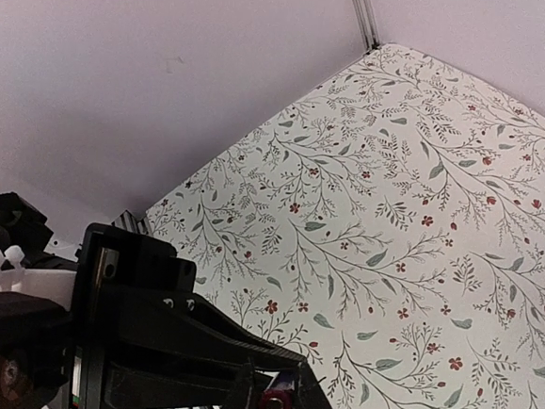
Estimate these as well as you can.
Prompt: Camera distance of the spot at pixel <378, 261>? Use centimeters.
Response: 41.2 centimeters

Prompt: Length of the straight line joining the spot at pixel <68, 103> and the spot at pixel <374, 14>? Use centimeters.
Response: 70.1 centimeters

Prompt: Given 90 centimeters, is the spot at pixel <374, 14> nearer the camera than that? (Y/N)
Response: Y

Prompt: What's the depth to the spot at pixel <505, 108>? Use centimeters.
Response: 46.0 centimeters

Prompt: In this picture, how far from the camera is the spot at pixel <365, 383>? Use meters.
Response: 0.330 meters

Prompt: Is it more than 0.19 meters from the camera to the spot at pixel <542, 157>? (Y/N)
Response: Y

